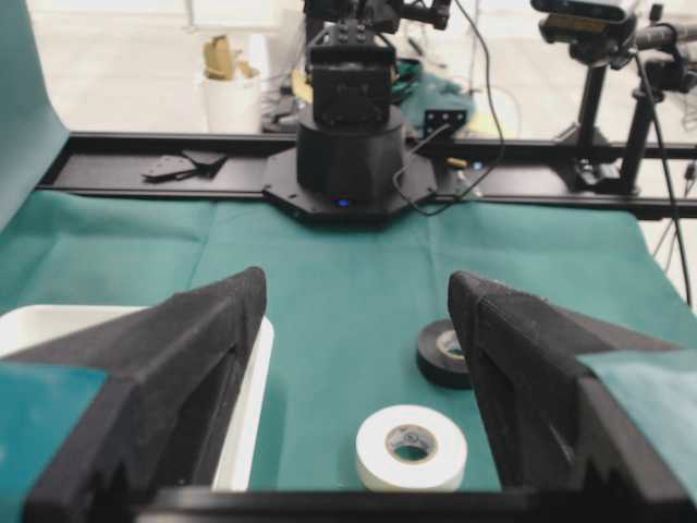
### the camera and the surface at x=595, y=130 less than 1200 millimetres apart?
Yes

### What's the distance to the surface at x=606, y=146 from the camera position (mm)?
~810 millimetres

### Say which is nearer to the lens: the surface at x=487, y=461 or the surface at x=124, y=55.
The surface at x=487, y=461

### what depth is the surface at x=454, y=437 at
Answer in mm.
~88 millimetres

